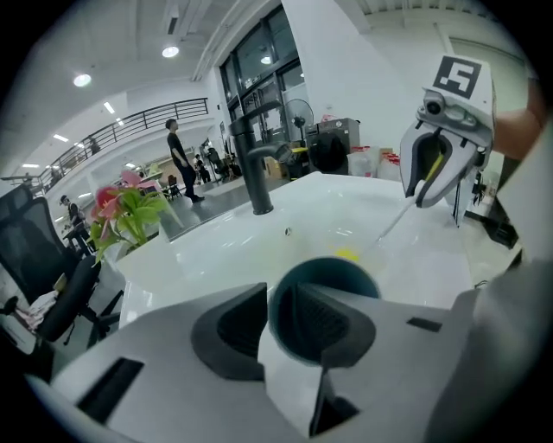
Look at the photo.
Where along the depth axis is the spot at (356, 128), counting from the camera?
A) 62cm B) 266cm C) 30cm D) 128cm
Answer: D
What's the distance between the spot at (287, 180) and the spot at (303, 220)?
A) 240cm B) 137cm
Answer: A
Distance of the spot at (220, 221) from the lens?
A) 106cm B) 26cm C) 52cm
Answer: B
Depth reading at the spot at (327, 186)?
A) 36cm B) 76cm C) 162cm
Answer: A
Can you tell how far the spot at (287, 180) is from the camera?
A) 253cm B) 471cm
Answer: A
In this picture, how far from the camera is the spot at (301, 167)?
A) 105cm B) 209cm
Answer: B
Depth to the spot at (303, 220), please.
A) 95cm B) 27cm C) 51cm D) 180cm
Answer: B
